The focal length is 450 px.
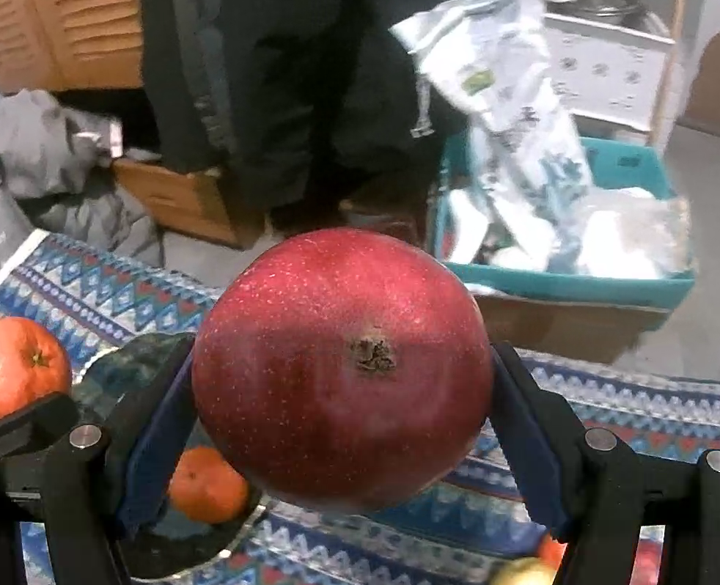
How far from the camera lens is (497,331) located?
0.59 metres

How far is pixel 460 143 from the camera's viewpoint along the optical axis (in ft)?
2.02

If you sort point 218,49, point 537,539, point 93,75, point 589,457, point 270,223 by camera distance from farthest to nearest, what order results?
1. point 270,223
2. point 93,75
3. point 218,49
4. point 537,539
5. point 589,457

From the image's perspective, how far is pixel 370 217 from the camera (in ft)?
2.93

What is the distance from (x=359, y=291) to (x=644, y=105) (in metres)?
0.72

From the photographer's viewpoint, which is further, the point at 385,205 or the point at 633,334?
the point at 385,205

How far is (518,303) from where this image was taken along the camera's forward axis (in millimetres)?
532

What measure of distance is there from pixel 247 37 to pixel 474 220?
37.0 centimetres

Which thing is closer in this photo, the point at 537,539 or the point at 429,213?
the point at 537,539

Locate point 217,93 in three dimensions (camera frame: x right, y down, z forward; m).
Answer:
(-0.195, -0.267, 0.551)

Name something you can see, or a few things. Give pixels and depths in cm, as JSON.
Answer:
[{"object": "pomegranate", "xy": [343, 370], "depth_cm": 7.9}]

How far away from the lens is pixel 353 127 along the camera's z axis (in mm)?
628

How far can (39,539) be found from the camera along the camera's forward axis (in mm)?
310

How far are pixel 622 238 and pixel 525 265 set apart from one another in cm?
13.5

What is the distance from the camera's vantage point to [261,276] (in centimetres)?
9.3

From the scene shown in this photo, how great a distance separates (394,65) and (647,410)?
488 mm

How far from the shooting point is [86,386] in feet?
1.30

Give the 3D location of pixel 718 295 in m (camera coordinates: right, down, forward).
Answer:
(0.850, 0.041, 0.829)
